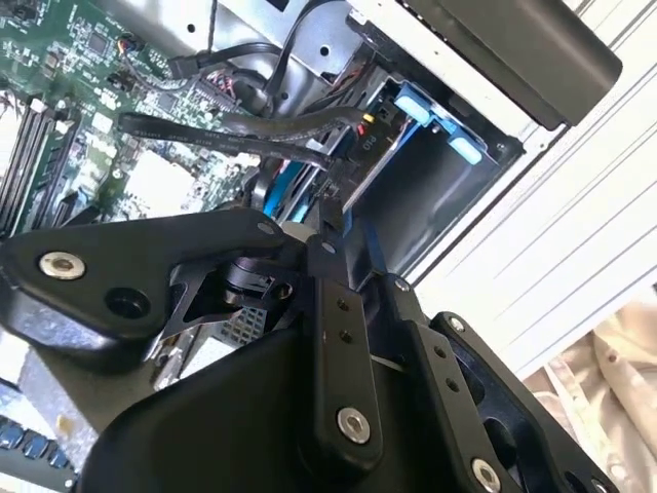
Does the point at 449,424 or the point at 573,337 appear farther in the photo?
the point at 573,337

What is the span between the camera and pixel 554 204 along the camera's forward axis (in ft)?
1.197

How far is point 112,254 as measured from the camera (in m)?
0.075

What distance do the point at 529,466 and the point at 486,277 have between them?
343mm

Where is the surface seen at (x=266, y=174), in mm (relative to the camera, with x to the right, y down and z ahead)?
(-35, -41, 235)

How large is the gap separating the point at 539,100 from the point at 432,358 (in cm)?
13.1

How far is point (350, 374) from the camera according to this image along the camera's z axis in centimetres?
7.4

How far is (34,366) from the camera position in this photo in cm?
6.4

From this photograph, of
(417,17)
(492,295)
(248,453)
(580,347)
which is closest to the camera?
(248,453)

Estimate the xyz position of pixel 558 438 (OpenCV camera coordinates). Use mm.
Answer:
(49, 41, 85)

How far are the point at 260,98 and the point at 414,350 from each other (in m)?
0.272

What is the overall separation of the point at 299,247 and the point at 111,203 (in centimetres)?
29.9

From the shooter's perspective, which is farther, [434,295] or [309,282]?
[434,295]

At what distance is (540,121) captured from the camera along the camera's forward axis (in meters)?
0.169

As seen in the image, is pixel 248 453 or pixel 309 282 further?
pixel 309 282

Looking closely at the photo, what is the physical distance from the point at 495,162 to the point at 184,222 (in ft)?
0.517

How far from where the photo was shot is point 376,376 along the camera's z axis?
86 millimetres

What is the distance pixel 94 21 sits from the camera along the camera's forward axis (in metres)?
0.287

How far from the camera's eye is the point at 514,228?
1.239 feet

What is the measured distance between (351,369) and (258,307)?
3.9 centimetres

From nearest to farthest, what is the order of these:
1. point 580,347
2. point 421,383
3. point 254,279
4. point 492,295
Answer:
1. point 421,383
2. point 254,279
3. point 492,295
4. point 580,347

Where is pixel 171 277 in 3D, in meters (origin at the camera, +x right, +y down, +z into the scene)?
(-0.032, 0.007, 0.083)

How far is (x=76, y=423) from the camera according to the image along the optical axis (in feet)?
0.197
